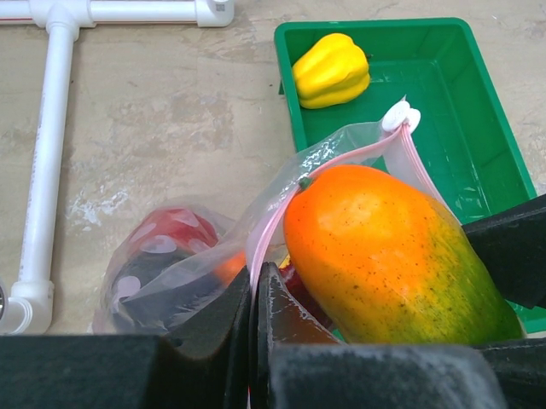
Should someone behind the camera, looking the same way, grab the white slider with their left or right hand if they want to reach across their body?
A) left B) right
A
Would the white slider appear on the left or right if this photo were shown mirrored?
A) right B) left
B
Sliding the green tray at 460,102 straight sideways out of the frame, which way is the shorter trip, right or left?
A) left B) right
B
